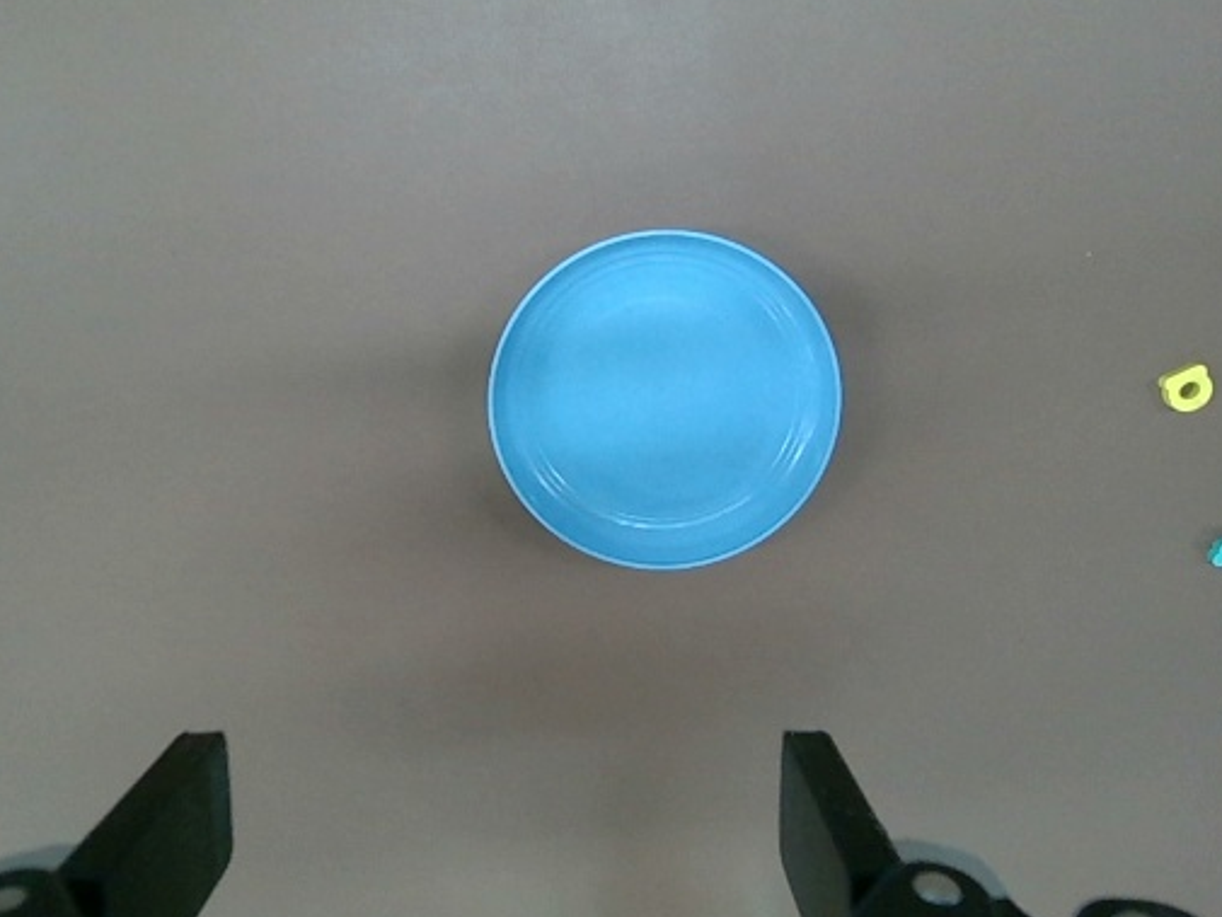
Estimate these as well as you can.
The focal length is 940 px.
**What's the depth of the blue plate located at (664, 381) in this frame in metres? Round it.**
0.54

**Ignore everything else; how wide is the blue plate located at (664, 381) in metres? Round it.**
0.20

